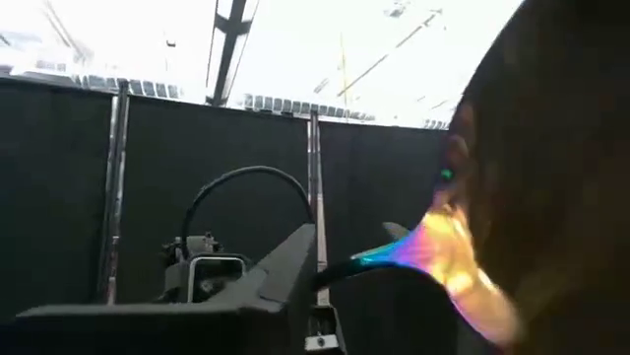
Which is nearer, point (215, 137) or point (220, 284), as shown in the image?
point (220, 284)

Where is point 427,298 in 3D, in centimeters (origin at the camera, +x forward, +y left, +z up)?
(7.1, -2.5, -2.7)

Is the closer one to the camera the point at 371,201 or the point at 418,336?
the point at 418,336

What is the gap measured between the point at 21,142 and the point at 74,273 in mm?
392

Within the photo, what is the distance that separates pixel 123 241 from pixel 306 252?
1.004 m

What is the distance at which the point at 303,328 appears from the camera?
2.91 inches

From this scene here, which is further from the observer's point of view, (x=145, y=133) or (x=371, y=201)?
(x=371, y=201)

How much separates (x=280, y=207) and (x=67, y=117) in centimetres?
66.5

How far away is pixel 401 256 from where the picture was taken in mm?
84

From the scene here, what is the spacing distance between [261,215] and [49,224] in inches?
23.02

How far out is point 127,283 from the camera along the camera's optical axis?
0.898 metres

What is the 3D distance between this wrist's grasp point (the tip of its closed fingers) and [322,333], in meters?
0.176

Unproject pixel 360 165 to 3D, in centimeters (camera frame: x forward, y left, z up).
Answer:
(108.3, -14.9, 4.7)

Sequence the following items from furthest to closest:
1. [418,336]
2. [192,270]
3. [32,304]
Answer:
[32,304] → [192,270] → [418,336]

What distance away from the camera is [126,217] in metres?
0.912

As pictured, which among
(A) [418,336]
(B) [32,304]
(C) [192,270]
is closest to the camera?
(A) [418,336]

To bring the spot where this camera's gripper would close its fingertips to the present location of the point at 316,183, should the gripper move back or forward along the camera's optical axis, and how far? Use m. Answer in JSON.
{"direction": "forward", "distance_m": 0.932}

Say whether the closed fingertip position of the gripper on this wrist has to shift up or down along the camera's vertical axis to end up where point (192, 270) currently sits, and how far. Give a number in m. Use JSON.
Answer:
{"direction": "down", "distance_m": 0.051}

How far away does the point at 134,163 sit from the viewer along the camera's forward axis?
928 mm

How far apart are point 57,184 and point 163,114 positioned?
0.348 meters

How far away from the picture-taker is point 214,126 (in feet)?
3.239

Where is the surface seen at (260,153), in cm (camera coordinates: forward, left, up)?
(101.3, 17.9, 8.2)

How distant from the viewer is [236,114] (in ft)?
3.299

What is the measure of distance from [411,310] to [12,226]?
1.157 m

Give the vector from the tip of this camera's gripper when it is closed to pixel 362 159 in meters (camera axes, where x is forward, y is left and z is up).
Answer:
(0.977, -0.146, 0.086)

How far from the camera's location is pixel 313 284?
0.290ft

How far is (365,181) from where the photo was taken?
1.082 meters
